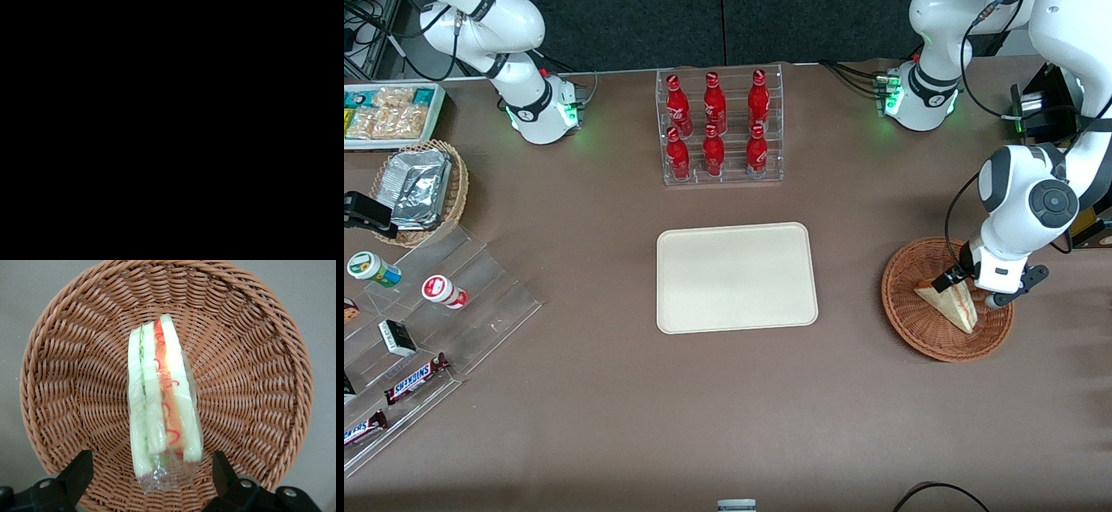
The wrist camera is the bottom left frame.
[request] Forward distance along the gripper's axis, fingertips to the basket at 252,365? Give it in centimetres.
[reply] 8.5 cm
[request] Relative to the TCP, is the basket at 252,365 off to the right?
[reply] Yes
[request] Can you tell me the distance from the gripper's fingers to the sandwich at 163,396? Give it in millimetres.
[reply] 48 mm
